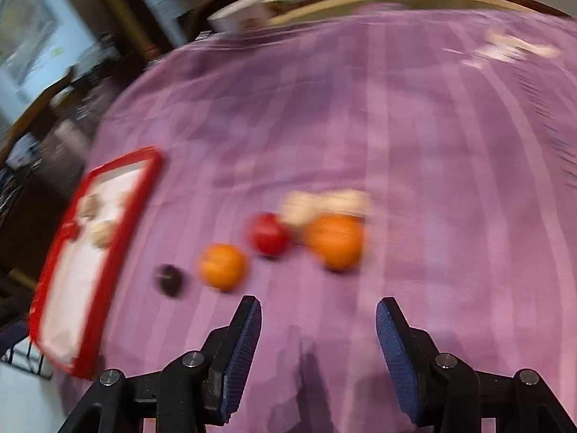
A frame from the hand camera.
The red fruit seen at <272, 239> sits 20.1 cm from the camera.
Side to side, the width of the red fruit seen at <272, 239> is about 3.1 cm.
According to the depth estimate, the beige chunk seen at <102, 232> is 28.8 cm from the camera.
